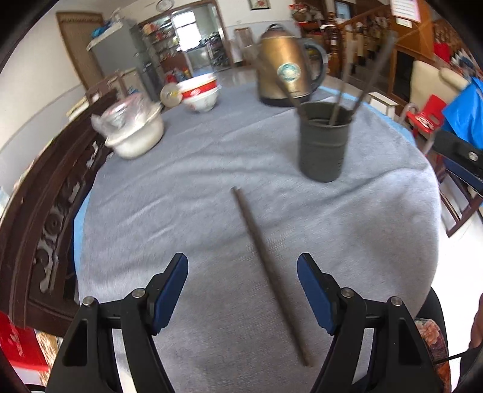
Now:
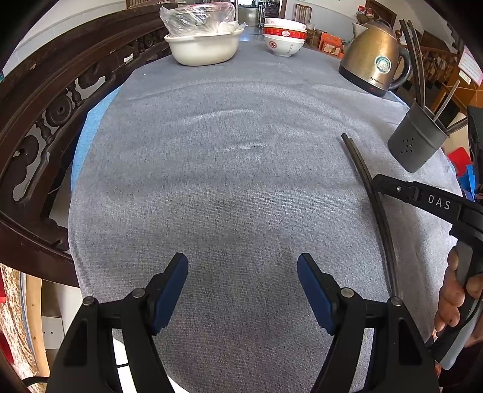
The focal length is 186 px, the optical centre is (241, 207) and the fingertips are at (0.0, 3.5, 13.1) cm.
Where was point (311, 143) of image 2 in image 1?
[207, 209]
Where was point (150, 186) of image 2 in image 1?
[114, 274]
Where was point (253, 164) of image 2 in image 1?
[164, 245]
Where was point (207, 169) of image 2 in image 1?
[139, 257]
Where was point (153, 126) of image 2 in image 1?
[112, 228]
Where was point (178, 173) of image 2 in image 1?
[126, 262]
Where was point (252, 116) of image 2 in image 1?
[166, 202]
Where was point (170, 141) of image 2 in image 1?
[122, 239]
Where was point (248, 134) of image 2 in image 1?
[163, 221]
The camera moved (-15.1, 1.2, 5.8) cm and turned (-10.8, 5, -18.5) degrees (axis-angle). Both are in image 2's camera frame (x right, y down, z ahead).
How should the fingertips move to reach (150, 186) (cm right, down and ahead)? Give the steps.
In image 1: (114, 274)
Lens distortion: too large to triangulate
Depth by eye ≈ 16.8 cm
Right of the camera ≈ -9.0 cm
Down from the camera ≈ -2.1 cm
From the fingertips = (right, down, depth) - fingertips = (-9.0, -2.1, 16.8) - (0.0, 3.5, 13.1) = (-9.0, -5.6, 3.7) cm
Between the fingers? no
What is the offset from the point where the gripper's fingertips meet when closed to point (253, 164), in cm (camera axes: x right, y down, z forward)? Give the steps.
In image 1: (164, 245)
Lens distortion: too large to triangulate
Depth by eye ≈ 18.5 cm
Right of the camera ≈ 1.3 cm
Down from the camera ≈ -4.4 cm
From the fingertips = (right, down, depth) - fingertips = (1.3, -4.4, 18.5) - (0.0, 3.5, 13.1) = (1.3, -7.9, 5.4) cm
Between the fingers? no
